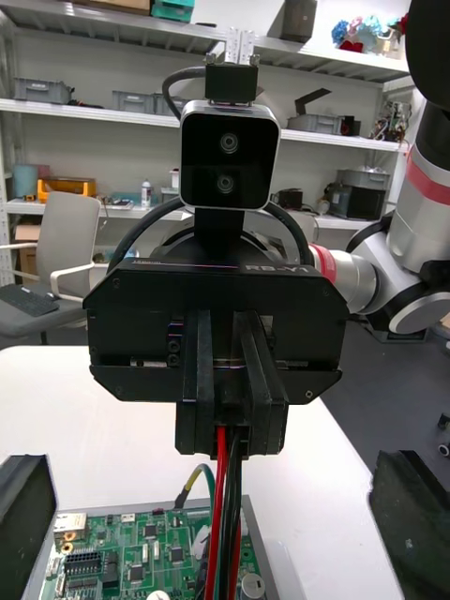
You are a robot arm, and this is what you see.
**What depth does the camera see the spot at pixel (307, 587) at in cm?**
44

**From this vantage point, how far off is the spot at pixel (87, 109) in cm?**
209

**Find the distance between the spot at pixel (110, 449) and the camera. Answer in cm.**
61

